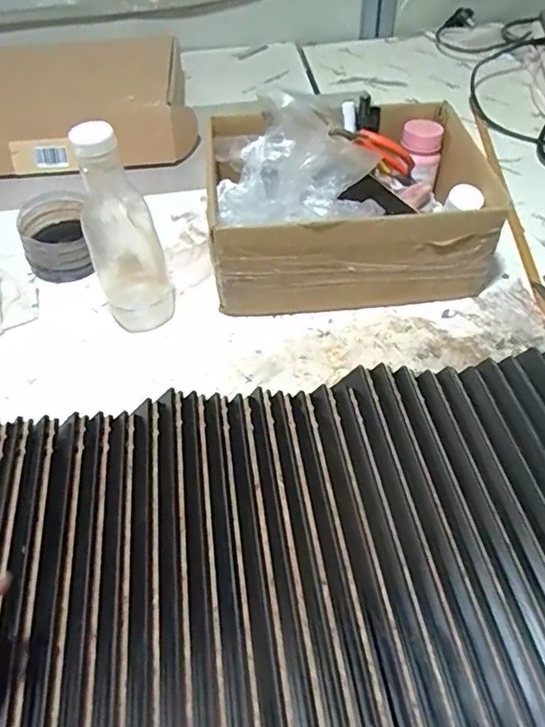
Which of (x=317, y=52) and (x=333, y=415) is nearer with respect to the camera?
(x=333, y=415)

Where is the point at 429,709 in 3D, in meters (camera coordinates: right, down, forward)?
(0.101, 0.222, 0.355)

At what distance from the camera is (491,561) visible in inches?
16.42

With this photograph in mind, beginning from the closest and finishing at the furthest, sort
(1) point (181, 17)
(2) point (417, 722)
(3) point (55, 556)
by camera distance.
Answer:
(2) point (417, 722), (3) point (55, 556), (1) point (181, 17)

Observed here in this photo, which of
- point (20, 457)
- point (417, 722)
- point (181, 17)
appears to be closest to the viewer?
point (417, 722)

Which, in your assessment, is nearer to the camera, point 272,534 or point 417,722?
point 417,722

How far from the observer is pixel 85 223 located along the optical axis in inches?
22.31

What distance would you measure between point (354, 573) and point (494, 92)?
0.969m

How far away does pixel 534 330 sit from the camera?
62.6 centimetres

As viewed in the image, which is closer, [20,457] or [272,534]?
[272,534]

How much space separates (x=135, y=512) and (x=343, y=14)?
45.45 inches

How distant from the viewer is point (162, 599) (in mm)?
409

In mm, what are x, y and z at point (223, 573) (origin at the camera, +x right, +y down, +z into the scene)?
(-37, 159, 419)

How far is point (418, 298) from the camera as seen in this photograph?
654 millimetres

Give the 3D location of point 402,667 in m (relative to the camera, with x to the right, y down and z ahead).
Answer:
(0.087, 0.204, 0.371)

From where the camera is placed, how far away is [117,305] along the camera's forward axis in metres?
0.638

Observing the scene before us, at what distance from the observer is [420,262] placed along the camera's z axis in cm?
60.8

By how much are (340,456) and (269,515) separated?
81 mm

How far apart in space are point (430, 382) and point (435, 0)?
3.239ft

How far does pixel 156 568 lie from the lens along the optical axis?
1.394 feet

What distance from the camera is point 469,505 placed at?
1.467 feet

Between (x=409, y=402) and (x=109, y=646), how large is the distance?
316mm

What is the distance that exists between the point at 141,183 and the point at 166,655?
0.676 metres
